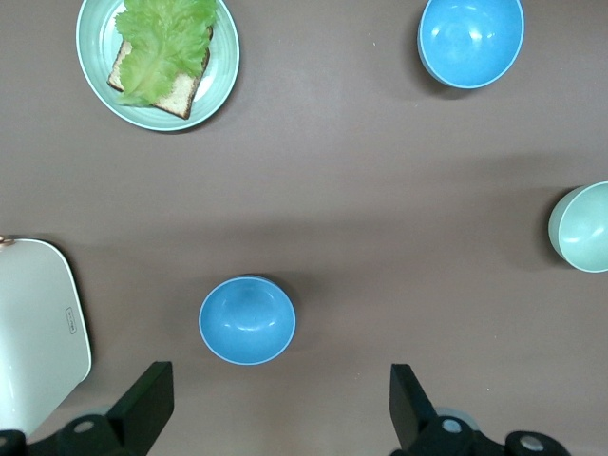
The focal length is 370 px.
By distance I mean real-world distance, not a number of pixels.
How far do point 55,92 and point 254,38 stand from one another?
0.27 metres

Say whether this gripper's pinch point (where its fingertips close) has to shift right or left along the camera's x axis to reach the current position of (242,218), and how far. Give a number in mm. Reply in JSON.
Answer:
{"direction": "left", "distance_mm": 83}

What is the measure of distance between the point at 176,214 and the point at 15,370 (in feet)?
0.84

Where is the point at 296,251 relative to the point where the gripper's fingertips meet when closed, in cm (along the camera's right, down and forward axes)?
(-0.5, -3.4, 38.7)

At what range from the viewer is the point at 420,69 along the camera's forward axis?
50.5cm

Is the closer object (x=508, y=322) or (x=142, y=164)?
(x=142, y=164)

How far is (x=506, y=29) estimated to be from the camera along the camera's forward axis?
470 mm

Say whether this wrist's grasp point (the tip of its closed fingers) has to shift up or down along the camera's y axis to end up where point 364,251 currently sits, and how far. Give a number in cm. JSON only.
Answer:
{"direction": "up", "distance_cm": 3.3}

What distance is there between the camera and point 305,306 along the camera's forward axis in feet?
1.88

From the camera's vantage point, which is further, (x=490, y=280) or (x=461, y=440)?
(x=490, y=280)

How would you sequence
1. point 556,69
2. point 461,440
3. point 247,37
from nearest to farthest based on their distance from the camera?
point 461,440 < point 247,37 < point 556,69

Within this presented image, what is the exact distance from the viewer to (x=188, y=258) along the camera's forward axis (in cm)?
54.5

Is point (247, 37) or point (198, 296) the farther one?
point (198, 296)

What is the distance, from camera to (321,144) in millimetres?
519

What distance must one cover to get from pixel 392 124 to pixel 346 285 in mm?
246

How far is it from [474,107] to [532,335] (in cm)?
38.6

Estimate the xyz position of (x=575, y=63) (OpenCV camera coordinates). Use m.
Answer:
(0.378, -0.238, 0.515)

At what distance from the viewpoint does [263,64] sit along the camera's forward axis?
1.612 ft

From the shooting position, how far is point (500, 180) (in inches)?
21.51

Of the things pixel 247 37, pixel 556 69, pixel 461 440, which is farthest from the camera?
pixel 556 69

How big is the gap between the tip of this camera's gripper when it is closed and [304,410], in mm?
508

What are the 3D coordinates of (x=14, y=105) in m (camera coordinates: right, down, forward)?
(-0.387, -0.167, 0.484)

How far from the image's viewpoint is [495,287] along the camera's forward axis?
1.917ft

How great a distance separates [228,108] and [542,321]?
1.962ft

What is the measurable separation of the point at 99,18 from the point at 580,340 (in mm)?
869

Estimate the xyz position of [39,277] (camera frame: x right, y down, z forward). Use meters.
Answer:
(-0.345, 0.059, 0.470)

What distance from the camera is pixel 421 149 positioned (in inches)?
20.82
